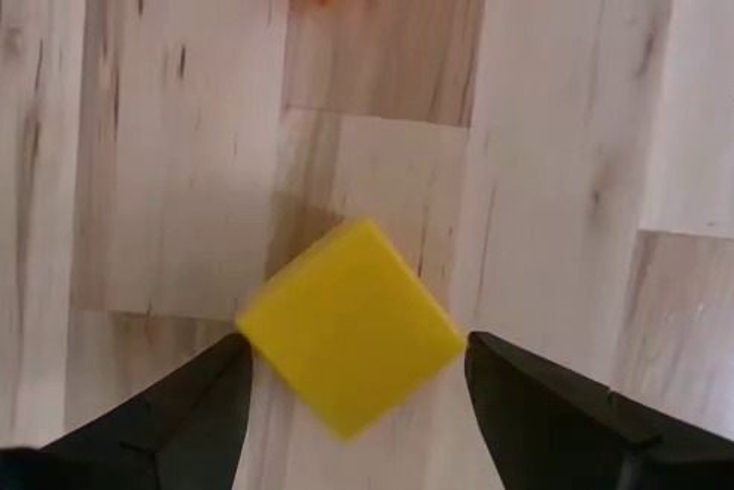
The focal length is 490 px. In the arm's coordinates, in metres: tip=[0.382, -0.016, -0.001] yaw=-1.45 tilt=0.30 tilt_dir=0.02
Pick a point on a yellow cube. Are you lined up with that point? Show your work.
Yellow cube: pixel (347, 325)
Going straight down, the gripper lands at: (365, 350)
Offset right in the picture: about -0.006 m
Offset up in the picture: about 0.011 m
Picture right, in the arm's axes = (cos(yaw), sin(yaw)) = (cos(-1.45), sin(-1.45)) = (0.121, -0.993)
Picture up, in the arm's axes = (-sin(yaw), cos(yaw)) = (0.993, 0.121)
Move = offset right * picture right + offset up * picture up = -0.006 * (0.121, -0.993) + 0.011 * (0.993, 0.121) = (0.010, 0.007) m
New position = tip + move = (0.382, -0.016) + (0.010, 0.007) = (0.392, -0.009) m
Distance to move = sqrt(0.010^2 + 0.007^2) = 0.012 m
Lined up (within 0.02 m)? 0.012 < 0.02, so yes
